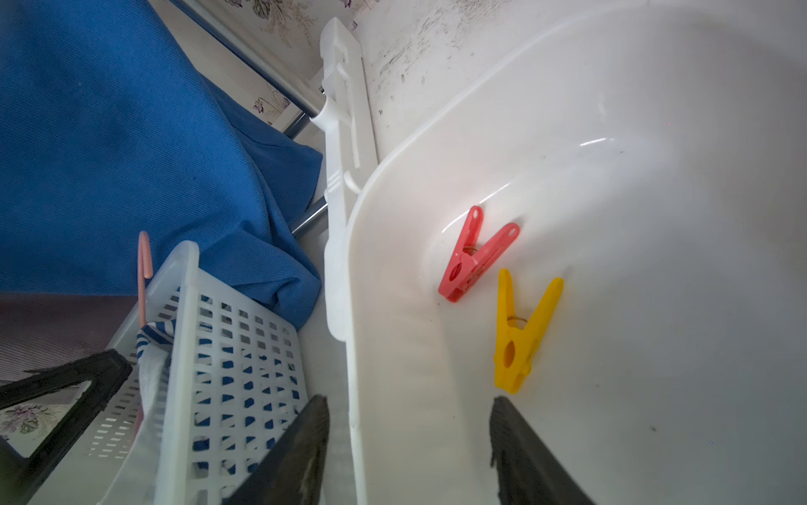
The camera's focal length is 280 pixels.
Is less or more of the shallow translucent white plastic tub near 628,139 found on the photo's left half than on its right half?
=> less
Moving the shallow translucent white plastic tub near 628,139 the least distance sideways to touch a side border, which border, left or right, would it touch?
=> right
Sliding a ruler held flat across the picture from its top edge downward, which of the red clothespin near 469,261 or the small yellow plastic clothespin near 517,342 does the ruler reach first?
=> the red clothespin
